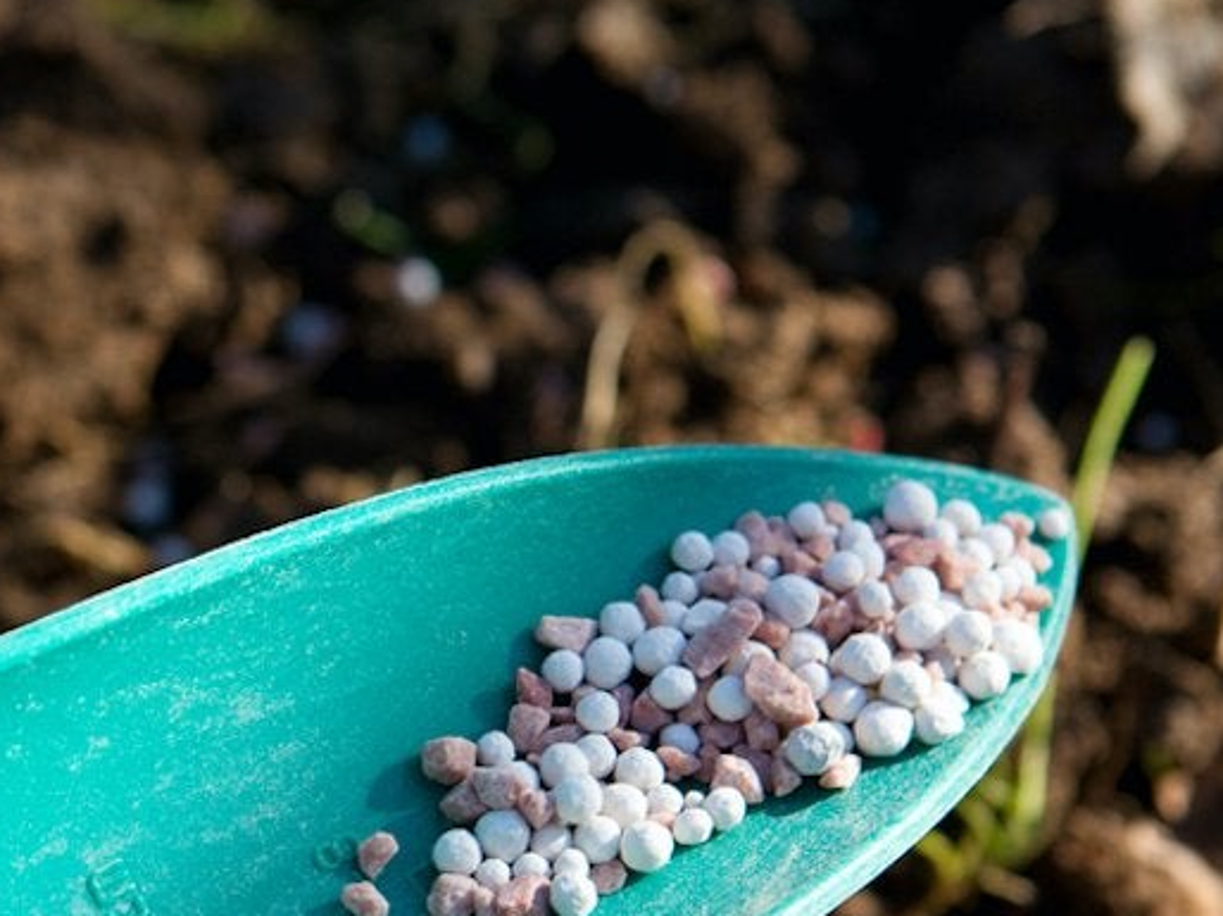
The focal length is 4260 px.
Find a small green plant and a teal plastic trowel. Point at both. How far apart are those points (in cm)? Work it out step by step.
Small green plant: at (1024, 762), depth ≈ 51.7 cm
Teal plastic trowel: at (13, 876), depth ≈ 45.5 cm
Offset across the image ≈ 12.3 cm
Depth offset = 51.7 - 45.5 = 6.2 cm
Distance = sqrt(offset across the image^2 + depth offset^2) = sqrt(12.3^2 + 6.2^2) = 13.8 cm
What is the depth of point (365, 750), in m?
0.467
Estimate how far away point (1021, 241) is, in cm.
56.6
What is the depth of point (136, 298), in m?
0.559
